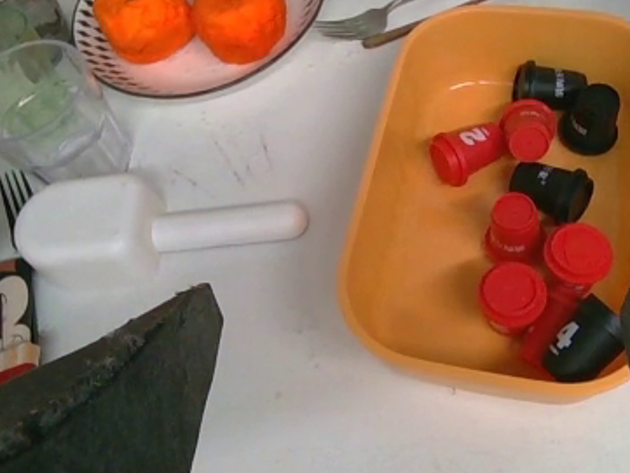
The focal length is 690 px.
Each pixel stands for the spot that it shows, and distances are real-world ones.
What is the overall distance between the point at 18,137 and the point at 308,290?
0.212 m

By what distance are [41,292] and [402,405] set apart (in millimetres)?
255

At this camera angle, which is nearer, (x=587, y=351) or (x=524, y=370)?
(x=587, y=351)

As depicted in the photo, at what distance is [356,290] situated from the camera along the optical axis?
1.228ft

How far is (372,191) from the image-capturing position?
0.387 meters

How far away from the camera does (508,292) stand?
0.358 meters

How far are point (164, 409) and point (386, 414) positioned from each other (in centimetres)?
28.4

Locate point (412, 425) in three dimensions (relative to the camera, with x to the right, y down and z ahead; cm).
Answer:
(5.5, 10.4, 38.0)

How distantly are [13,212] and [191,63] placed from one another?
0.169 m

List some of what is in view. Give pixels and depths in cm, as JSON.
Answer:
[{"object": "storage basket", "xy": [417, 257], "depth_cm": 42.3}]

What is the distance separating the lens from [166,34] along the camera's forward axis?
0.516 m

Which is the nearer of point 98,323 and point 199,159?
point 98,323

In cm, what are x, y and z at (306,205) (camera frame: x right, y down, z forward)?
(-0.5, -2.1, 46.3)

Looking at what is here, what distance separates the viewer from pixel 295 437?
39.3cm

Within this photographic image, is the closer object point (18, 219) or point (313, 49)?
point (18, 219)

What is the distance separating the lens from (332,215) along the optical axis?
0.455 metres

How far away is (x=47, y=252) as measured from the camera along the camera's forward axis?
1.446ft

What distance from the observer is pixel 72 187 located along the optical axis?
0.458 meters
